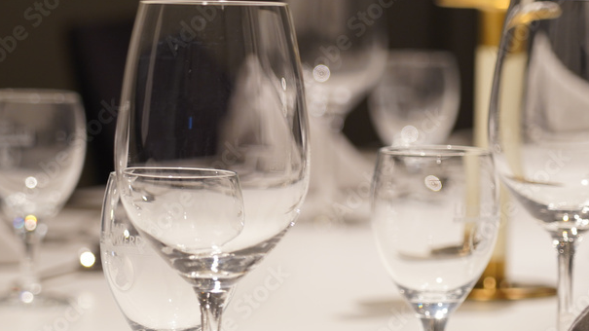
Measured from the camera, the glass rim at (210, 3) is 83.9 cm away.
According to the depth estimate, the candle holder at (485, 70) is 120.0 cm from the camera.
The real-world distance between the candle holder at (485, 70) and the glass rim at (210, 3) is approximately 39.9 cm.
